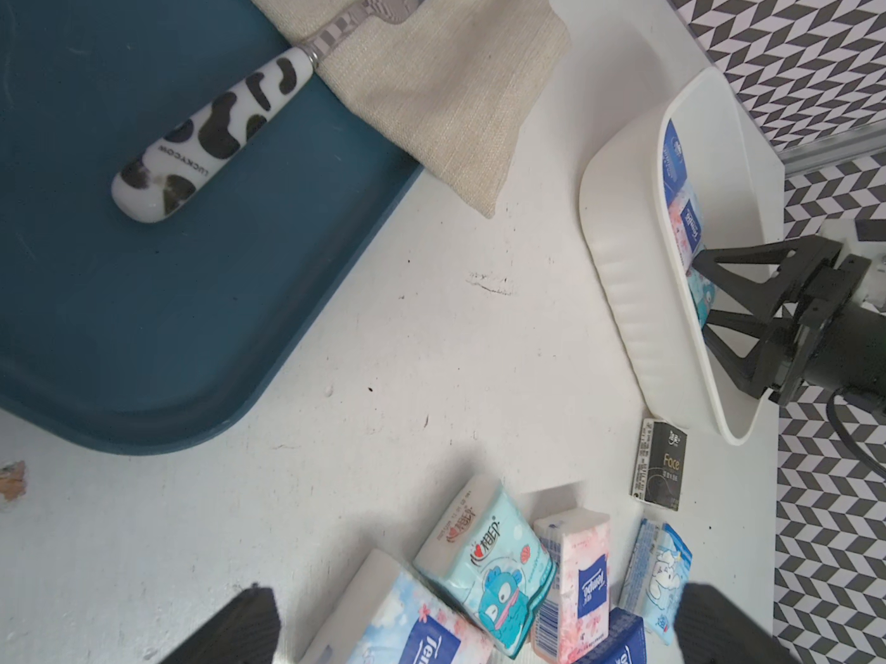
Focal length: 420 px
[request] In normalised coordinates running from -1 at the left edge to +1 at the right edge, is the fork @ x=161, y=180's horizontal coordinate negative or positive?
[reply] negative
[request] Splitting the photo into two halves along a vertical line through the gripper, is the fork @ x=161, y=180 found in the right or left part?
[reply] left
